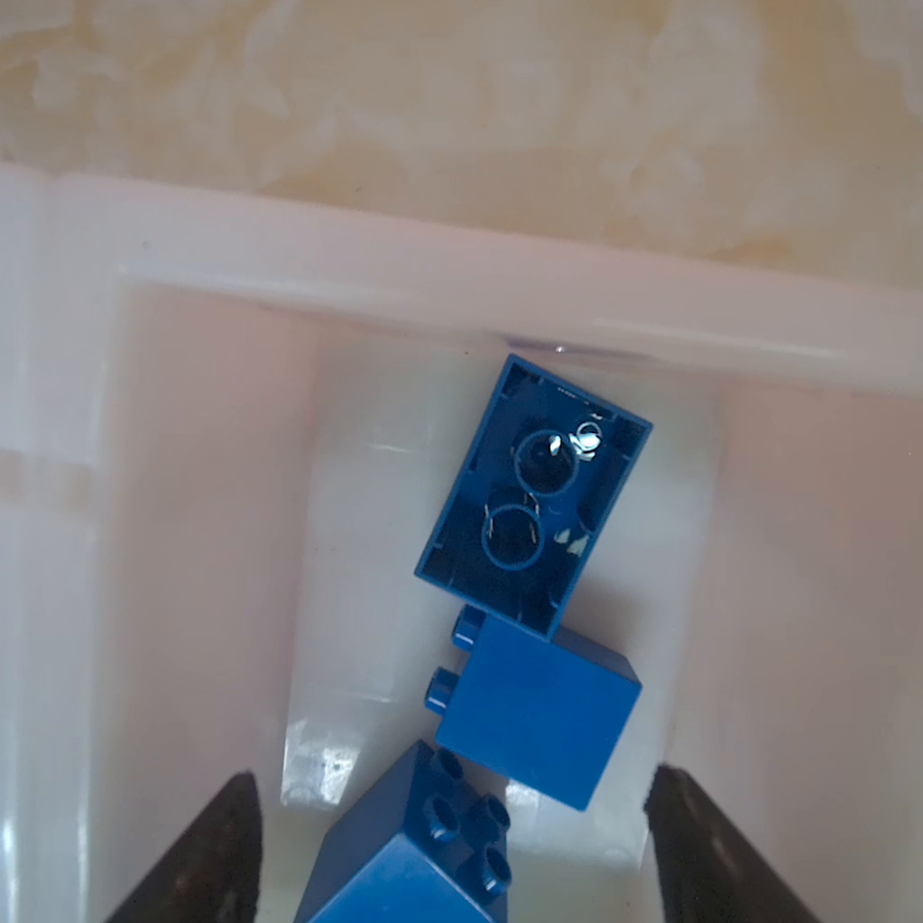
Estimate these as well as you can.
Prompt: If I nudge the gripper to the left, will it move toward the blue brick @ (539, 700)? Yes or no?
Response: No

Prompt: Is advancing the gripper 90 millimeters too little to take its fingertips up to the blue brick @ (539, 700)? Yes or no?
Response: No

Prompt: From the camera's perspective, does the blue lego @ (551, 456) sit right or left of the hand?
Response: right

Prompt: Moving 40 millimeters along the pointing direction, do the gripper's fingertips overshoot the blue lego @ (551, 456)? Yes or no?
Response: No

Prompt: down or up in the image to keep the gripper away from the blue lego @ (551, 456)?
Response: down

